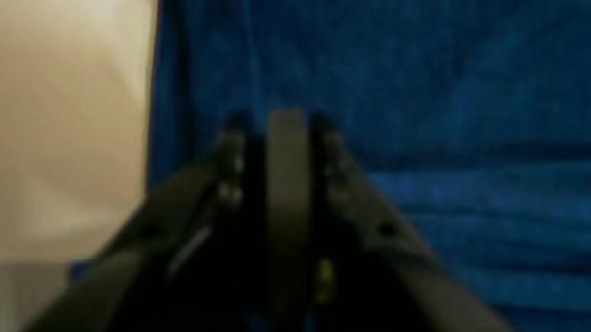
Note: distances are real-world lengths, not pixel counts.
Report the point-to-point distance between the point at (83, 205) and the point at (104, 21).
They're about 0.054 m apart.
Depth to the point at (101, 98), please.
0.157 m, roughly.
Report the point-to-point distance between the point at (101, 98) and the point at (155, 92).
Best guess: 0.016 m.
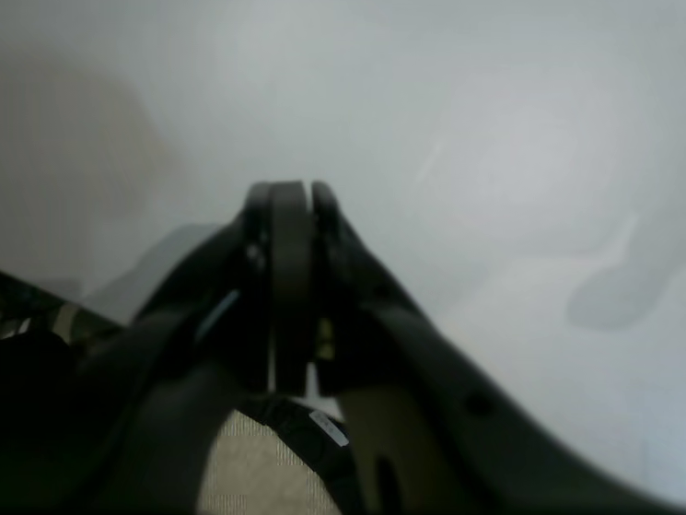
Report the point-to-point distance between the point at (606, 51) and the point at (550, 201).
They're about 0.050 m apart.
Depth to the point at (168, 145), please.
0.160 m, roughly.
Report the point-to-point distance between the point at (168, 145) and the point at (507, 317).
Best guess: 0.123 m.
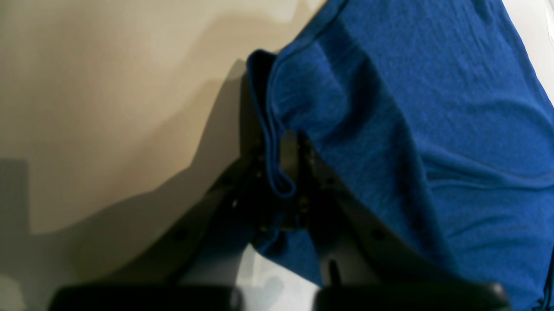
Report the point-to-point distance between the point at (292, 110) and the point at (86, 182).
They're about 0.101 m apart.
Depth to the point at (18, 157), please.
0.088 m, roughly.
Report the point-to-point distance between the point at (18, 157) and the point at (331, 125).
Best guess: 0.147 m.
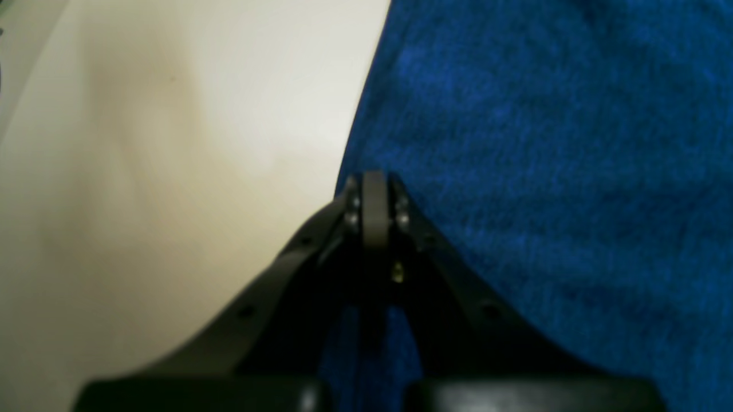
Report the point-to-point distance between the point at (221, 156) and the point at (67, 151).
They're about 0.107 m apart.
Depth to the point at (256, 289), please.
0.068 m, roughly.
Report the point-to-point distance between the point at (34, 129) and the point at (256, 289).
Best guess: 0.222 m.
